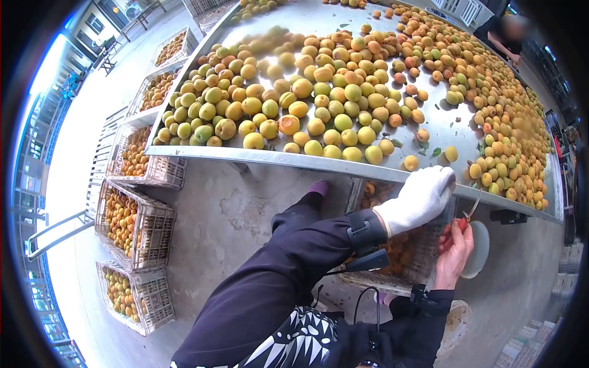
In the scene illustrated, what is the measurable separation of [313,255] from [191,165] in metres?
0.899

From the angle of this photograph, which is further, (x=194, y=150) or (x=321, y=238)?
(x=194, y=150)

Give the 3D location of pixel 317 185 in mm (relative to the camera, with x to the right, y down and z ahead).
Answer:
(65, -43, 776)

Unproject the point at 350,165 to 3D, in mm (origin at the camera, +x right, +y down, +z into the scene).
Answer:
(90, -56, 340)

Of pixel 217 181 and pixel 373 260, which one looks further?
pixel 217 181

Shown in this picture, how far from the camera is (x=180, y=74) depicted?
1.399ft

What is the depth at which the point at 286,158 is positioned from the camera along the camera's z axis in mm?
355

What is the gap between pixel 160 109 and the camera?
16.36 inches

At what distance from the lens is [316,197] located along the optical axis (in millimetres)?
577

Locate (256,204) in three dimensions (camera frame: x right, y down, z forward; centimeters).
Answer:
(-19.8, 3.6, 81.0)

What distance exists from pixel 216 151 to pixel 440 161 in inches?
21.31

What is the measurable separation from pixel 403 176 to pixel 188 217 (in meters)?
0.927

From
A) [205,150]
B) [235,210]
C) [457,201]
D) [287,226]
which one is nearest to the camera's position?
[287,226]

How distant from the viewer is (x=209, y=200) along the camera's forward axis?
0.834 meters

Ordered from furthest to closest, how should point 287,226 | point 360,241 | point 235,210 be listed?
point 235,210, point 287,226, point 360,241

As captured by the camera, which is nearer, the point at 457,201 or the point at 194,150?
the point at 194,150

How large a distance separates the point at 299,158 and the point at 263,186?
497 mm

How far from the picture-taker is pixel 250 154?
36.5 centimetres

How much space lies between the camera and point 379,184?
70.6cm

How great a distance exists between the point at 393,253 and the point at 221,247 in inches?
29.39

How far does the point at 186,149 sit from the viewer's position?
0.381 metres

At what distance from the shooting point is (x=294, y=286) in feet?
0.781

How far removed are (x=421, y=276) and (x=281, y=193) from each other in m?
0.653
